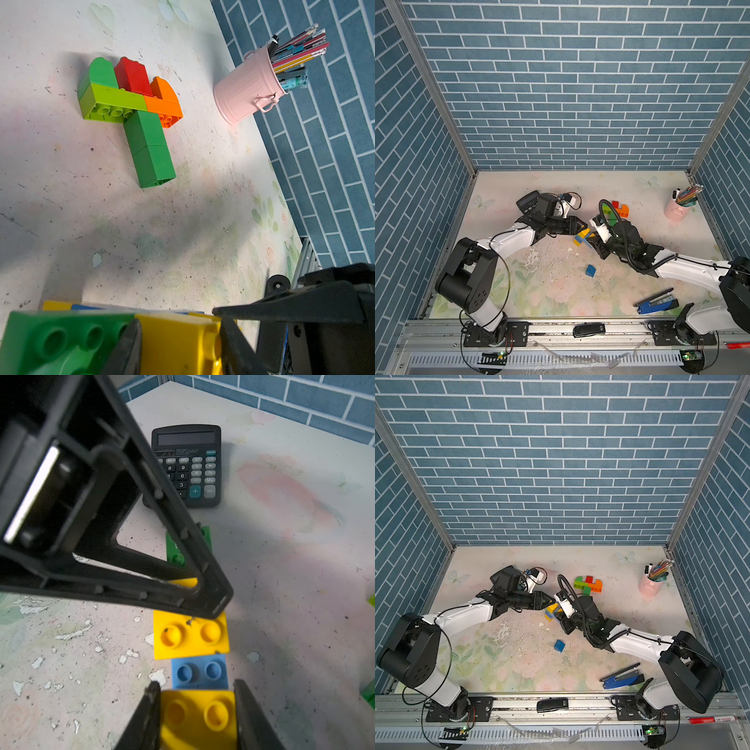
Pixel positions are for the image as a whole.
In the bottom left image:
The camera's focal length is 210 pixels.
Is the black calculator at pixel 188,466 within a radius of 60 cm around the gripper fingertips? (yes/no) yes
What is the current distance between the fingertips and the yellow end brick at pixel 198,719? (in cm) Around 1.7 cm, I'd say.
